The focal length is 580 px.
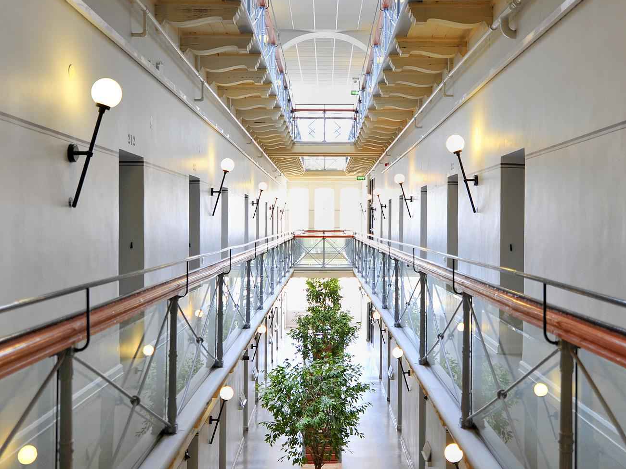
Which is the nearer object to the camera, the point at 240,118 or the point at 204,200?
the point at 204,200

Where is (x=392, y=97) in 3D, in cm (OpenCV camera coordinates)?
(129, -222, 943)

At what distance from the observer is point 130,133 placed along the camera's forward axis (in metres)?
4.87

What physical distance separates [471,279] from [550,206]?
1.43 meters

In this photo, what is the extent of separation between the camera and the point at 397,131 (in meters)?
12.3

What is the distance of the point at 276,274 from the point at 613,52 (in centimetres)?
691

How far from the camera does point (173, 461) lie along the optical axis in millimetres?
3019

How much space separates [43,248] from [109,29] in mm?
1780

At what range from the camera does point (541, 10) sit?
4292mm

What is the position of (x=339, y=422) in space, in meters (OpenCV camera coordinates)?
(0.25, 1.73, 5.35)

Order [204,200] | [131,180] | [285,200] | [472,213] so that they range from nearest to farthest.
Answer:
[131,180], [472,213], [204,200], [285,200]

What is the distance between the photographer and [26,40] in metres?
3.14

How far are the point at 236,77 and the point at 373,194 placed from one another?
1124 centimetres

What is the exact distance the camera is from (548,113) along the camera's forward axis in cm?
415

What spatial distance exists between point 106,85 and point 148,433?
2014mm

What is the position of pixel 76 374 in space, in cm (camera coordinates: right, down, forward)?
(-74, 44, 185)

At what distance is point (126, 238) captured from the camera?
211 inches

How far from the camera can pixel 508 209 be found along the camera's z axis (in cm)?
529

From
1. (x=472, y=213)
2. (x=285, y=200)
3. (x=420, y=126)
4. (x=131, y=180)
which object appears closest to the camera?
(x=131, y=180)

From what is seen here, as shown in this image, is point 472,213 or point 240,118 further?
point 240,118

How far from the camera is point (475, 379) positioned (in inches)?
118

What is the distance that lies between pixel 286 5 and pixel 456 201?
21.4ft

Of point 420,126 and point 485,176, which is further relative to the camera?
point 420,126
